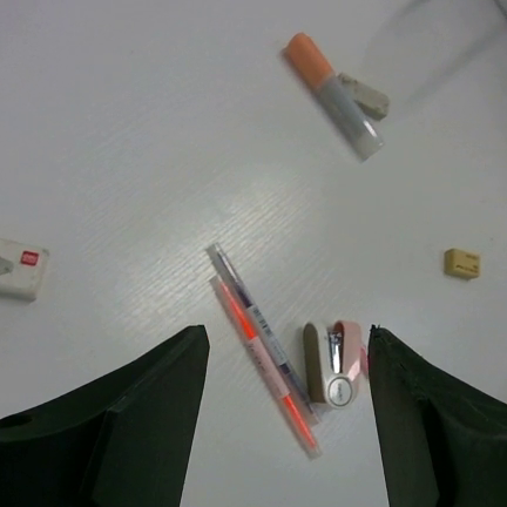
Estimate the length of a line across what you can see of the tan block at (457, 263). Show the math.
Real size: about 3.7 cm
Opposite edges: (443, 260), (480, 268)
Size in pixels = sqrt((480 - 443)^2 + (268 - 260)^2) = 38 px
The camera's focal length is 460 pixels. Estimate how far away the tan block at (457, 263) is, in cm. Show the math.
Distance from the camera = focal length * real size / size in pixels = 460 * 3.7 / 38 = 44.8 cm
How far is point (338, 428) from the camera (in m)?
0.354
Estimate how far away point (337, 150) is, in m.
0.400
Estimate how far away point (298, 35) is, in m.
0.380
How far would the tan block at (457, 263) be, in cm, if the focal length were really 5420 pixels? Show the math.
Distance from the camera = focal length * real size / size in pixels = 5420 * 3.7 / 38 = 527.7 cm
